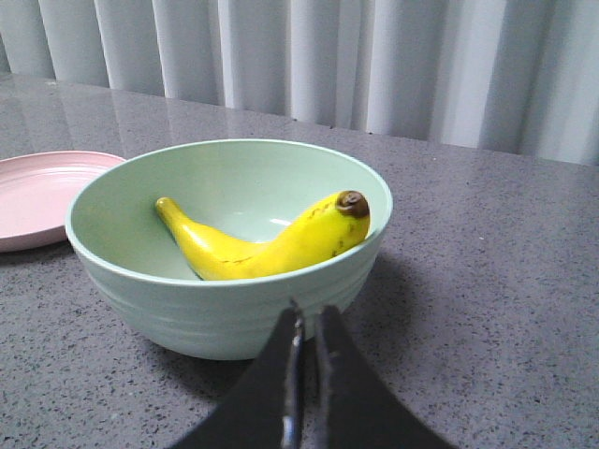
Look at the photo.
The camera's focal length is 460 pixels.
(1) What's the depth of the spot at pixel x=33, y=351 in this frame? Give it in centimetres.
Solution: About 29.3 cm
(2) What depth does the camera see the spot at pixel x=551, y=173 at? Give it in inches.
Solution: About 22.0 in
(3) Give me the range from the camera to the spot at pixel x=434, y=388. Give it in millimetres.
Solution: About 272 mm
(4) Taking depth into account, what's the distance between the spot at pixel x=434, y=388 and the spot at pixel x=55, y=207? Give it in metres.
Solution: About 0.393 m
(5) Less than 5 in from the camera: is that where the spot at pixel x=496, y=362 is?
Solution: No
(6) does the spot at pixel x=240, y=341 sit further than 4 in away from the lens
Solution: Yes
